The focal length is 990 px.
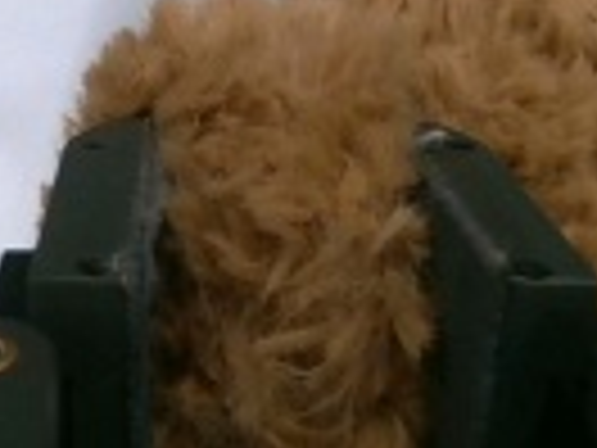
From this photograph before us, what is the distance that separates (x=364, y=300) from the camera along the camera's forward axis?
0.310ft

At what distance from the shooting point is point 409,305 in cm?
9.4

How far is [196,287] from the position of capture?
98 mm

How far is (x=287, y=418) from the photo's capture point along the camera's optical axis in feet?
0.306

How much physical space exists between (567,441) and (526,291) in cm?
1.3

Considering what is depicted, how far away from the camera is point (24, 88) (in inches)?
12.08

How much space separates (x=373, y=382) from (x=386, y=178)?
21 millimetres

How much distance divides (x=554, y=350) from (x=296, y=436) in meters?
0.026

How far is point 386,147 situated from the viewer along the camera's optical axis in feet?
0.350

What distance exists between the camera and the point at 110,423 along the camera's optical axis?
0.252ft

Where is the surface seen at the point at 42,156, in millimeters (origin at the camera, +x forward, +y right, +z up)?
(295, -79, 21)

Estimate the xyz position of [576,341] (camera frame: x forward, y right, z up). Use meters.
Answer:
(0.079, 0.021, -0.009)

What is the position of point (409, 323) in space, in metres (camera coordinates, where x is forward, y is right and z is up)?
(0.093, 0.010, -0.009)

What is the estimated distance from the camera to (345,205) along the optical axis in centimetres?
9.8

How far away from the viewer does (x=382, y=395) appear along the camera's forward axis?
3.72 inches
